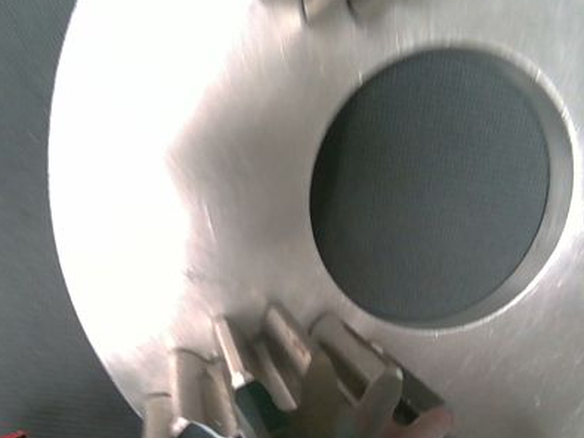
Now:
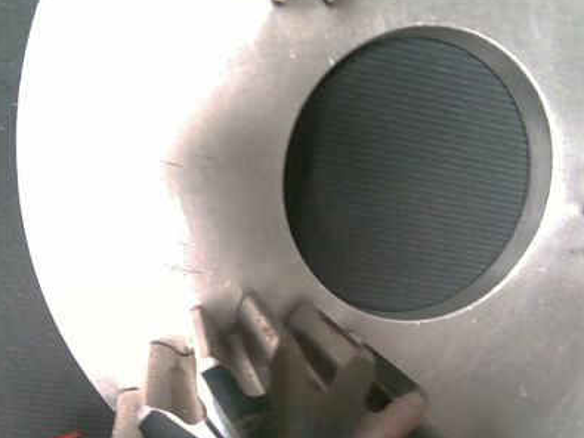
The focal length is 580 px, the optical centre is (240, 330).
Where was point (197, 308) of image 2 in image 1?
[223, 317]
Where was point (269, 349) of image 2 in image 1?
[302, 365]
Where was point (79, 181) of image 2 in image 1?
[110, 192]
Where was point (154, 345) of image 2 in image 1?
[180, 353]
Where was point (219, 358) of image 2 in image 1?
[252, 372]
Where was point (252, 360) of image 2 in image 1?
[280, 372]
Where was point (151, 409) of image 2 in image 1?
[187, 421]
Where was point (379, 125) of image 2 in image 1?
[403, 139]
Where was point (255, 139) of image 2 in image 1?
[283, 153]
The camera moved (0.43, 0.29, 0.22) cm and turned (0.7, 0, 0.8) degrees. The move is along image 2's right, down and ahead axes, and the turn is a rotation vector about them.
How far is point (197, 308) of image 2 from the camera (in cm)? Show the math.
Match in image 1: (223, 317)
Lens distortion: small
With the camera's turn undone = (223, 317) rotated by (-0.7, 0, -0.8) degrees = (223, 324)
Shift in x = 223 − 197 = 26 px
Pixels from centre = 223 − 240 = -17 px
Depth = (focal length × move right − pixels from centre × move ahead) ÷ shift = (580 × 0.43 − (-17) × 0.22) ÷ 26 = (249.4 − (-3.74)) ÷ 26 = 253.14 ÷ 26 = 9.7 cm
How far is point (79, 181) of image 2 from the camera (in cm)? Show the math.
Match in image 1: (110, 192)
Lens distortion: small
With the camera's turn undone = (110, 192) rotated by (-0.7, 0, -0.8) degrees = (109, 201)
Shift in x = 109 − 79 = 30 px
Pixels from centre = 109 − 240 = -131 px
Depth = (focal length × move right − pixels from centre × move ahead) ÷ shift = (580 × 0.43 − (-131) × 0.22) ÷ 30 = (249.4 − (-28.82)) ÷ 30 = 278.22 ÷ 30 = 9.3 cm
